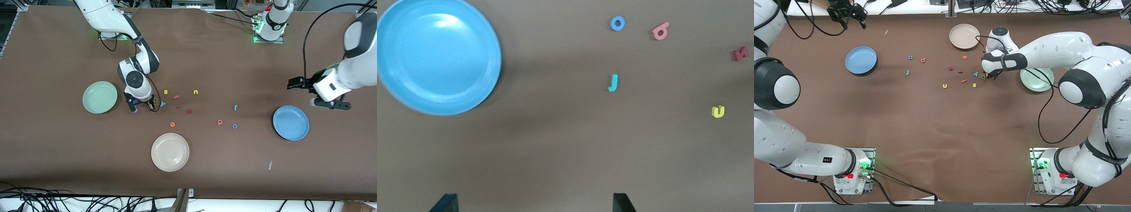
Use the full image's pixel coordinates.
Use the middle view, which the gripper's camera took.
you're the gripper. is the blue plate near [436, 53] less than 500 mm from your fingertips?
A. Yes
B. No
A
